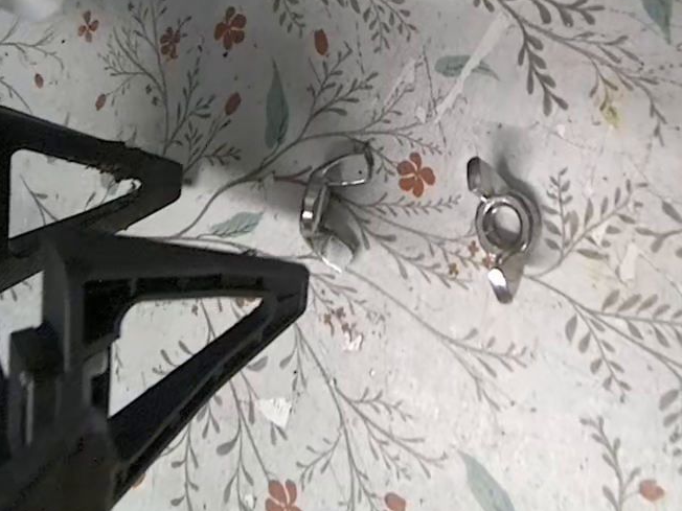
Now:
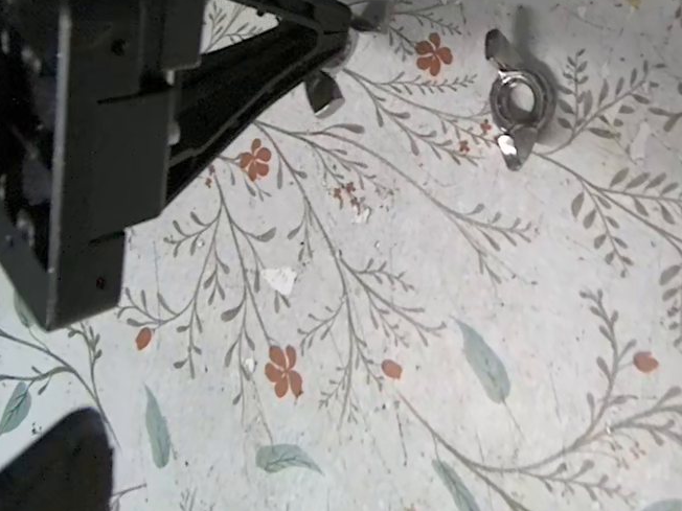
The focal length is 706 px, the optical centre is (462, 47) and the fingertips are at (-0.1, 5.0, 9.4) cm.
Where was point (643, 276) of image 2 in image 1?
[643, 401]
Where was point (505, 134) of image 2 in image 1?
[493, 257]
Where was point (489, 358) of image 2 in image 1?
[493, 490]
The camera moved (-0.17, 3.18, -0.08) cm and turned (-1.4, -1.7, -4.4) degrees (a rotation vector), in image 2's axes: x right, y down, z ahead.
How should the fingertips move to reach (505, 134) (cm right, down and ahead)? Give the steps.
Same point in image 1: (493, 257)
Lens distortion: small
Without the rotation = (493, 257) rotated by (1.4, 1.7, 4.4) degrees = (498, 241)
Parallax in y = 241 - 134 = 107 px
Pixels from centre = 241 - 47 = 194 px
Depth = (focal length * move down - pixels from centre * move ahead) / parallax = (706 * 3.18 - 194 * (-0.08)) / 107 = (2245.08 - (-15.52)) / 107 = 2260.6 / 107 = 21.1 cm
Right of the camera ≈ 1.3 cm
Down from the camera ≈ 2.4 cm
From the fingertips = (right, down, depth) - fingertips = (1.3, 2.4, 21.1) - (-0.1, 5.0, 9.4) = (1.4, -2.6, 11.7) cm
Would closing now pinch that exact spot? no
